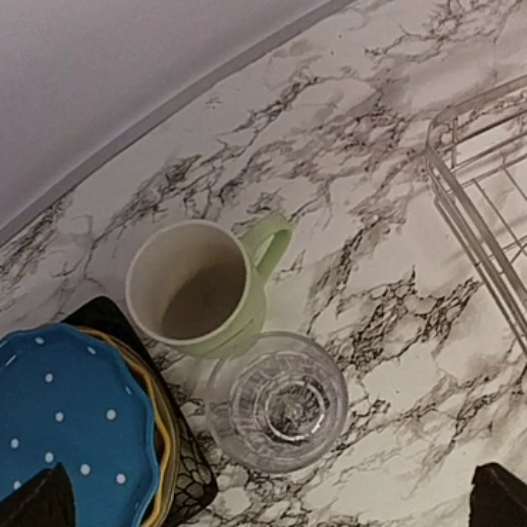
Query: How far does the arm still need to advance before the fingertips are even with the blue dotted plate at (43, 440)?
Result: ~6.6 inches
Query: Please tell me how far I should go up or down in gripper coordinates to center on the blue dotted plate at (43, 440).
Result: down: 6.8 inches
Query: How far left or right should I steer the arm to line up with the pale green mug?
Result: left: 2.0 inches
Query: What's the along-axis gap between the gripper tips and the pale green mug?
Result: ~9.6 inches
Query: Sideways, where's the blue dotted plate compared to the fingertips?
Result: left: 6.6 inches
